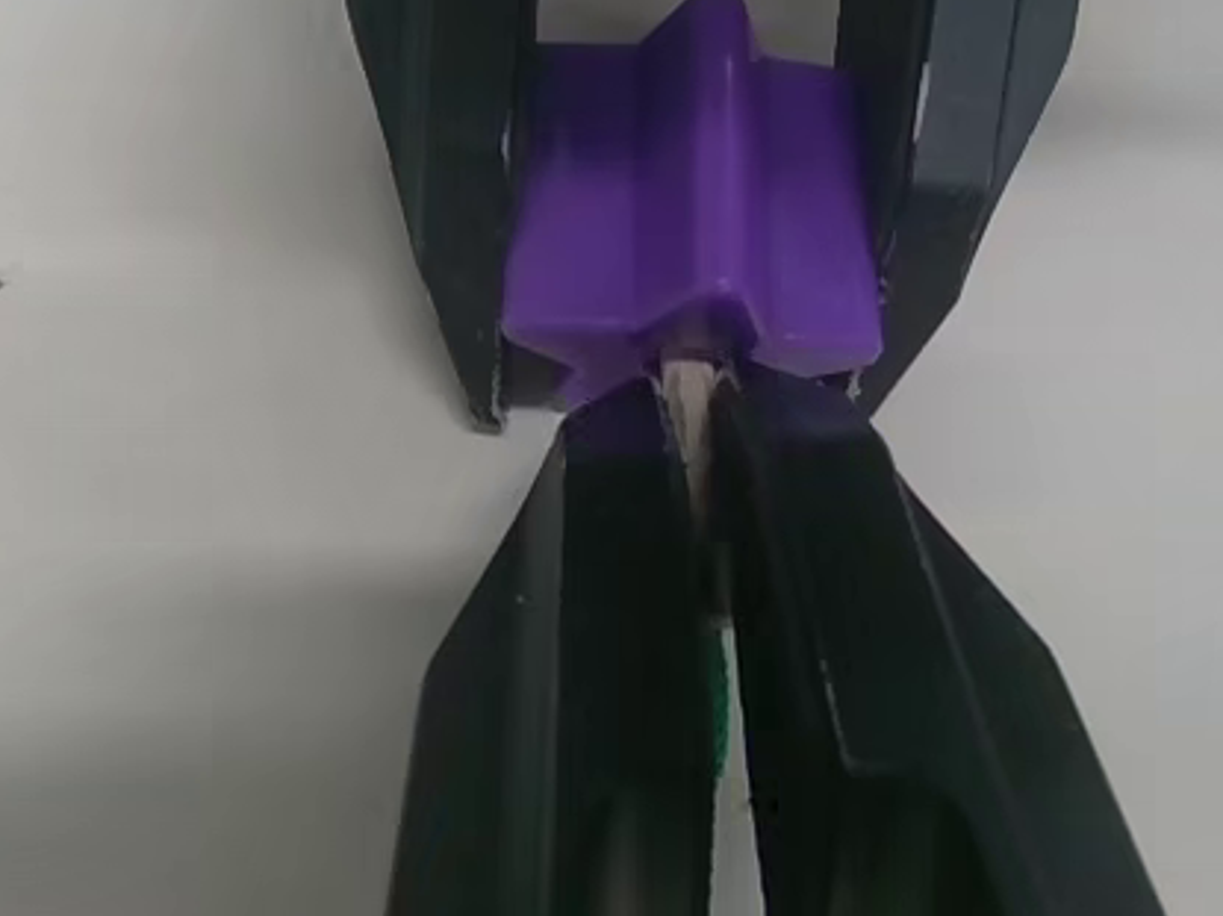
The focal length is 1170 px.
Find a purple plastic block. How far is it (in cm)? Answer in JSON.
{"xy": [691, 216], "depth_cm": 8.9}
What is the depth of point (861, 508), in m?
0.07
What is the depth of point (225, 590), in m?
0.10
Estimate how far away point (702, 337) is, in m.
0.09
